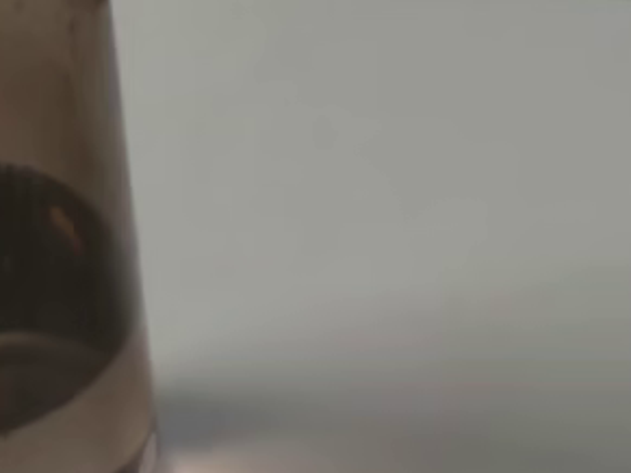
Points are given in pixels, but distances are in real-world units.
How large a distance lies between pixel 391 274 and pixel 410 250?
0.011 meters

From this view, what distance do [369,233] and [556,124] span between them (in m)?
0.078

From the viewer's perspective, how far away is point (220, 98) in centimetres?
42.1

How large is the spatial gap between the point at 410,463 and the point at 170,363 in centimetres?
7.0

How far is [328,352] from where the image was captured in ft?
1.178

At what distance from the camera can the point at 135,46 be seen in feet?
1.424

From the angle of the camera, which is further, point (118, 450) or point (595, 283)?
point (595, 283)

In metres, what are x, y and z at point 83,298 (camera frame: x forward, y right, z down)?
(0.225, -0.039, 0.010)

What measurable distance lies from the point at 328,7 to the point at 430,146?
7.3 centimetres

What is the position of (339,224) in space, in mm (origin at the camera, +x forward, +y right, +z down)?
(389, 7, -4)

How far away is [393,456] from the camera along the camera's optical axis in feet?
1.111

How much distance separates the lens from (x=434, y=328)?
1.202 ft

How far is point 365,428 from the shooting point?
344mm

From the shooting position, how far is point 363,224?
39.0 centimetres

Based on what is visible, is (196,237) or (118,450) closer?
(118,450)

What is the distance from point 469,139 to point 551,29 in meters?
0.065

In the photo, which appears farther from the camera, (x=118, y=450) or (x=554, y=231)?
(x=554, y=231)

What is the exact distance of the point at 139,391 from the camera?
0.881 ft

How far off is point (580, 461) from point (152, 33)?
0.200 m

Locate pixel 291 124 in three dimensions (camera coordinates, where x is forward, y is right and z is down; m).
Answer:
(0.415, -0.008, -0.035)

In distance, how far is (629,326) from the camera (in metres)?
0.370
